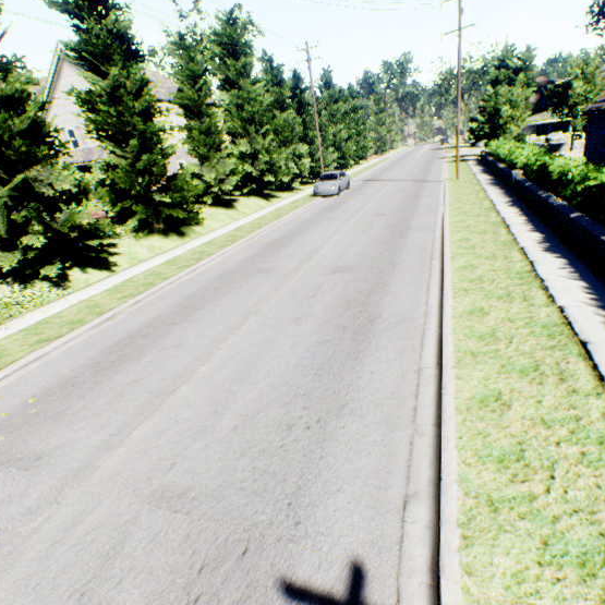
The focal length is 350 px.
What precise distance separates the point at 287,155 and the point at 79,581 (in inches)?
1191

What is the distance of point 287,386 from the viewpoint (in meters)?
5.88

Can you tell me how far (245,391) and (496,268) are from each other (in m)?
6.98

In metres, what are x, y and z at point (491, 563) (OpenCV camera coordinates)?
(1.63, 2.24, 3.01)

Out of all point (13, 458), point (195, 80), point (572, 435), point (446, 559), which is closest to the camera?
point (446, 559)

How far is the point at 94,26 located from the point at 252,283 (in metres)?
12.4

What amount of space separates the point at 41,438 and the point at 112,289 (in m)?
7.31

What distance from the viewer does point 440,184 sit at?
24.0 meters

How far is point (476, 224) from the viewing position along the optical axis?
42.2 ft

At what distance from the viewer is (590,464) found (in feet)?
11.9

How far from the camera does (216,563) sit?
354 cm

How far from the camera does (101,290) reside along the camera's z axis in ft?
40.1

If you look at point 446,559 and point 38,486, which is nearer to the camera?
point 446,559

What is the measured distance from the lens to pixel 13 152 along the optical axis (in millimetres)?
11290

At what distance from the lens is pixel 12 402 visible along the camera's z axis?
681cm

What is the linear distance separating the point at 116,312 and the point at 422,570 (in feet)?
32.0

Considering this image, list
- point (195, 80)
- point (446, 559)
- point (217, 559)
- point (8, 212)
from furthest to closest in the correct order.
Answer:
point (195, 80), point (8, 212), point (217, 559), point (446, 559)

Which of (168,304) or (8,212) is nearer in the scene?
(168,304)

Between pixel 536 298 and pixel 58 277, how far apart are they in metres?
15.1

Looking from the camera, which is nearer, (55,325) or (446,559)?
(446,559)

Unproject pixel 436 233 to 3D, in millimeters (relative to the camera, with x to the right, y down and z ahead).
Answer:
(5097, -2614, 12875)

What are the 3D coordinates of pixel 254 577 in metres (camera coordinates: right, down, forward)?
(-0.43, 2.55, 3.36)

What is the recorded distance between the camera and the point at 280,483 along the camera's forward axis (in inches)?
166
